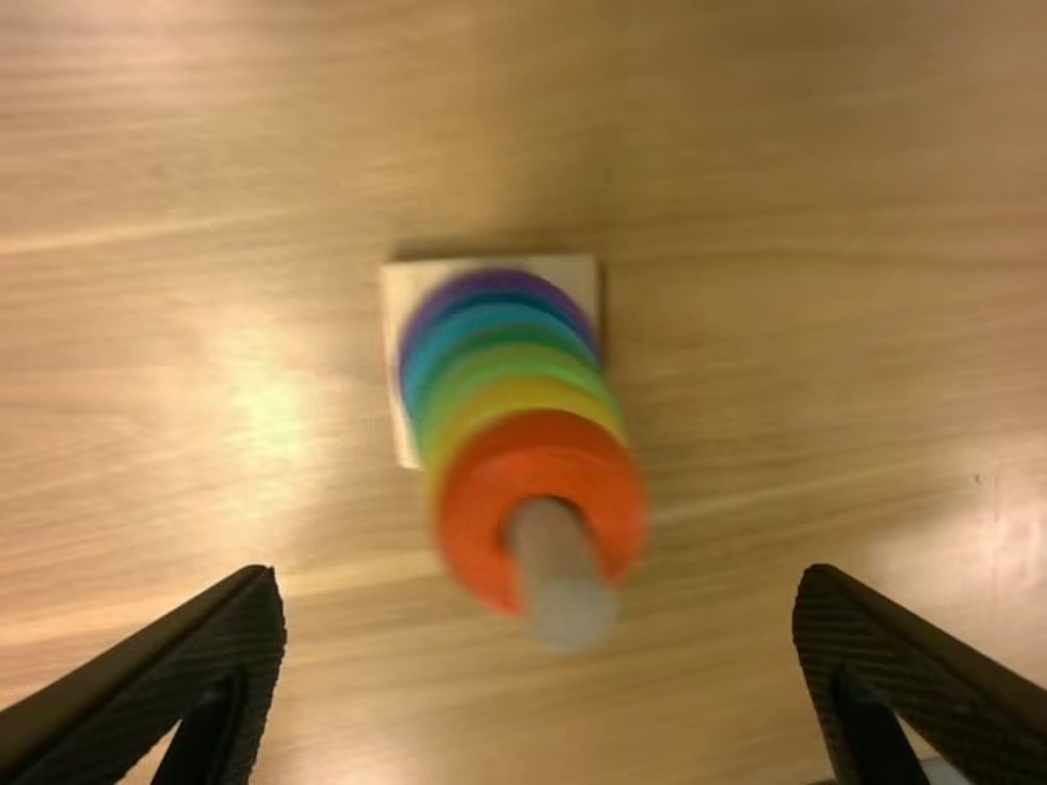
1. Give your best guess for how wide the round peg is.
1.4 centimetres
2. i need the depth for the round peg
10.0 centimetres
